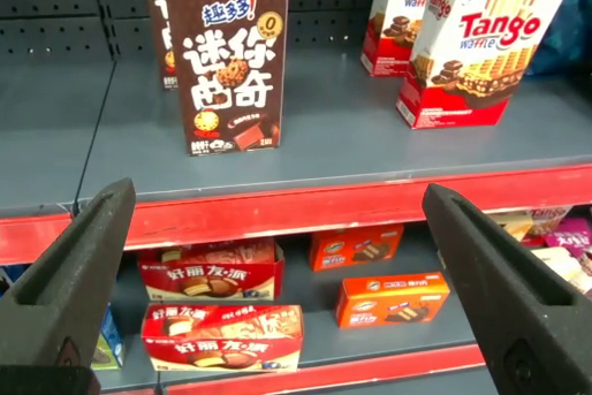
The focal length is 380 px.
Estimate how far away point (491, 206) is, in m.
0.378
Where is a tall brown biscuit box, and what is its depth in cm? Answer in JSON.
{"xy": [227, 29], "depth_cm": 28.6}
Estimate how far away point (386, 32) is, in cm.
46.5
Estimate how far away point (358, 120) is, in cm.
42.9
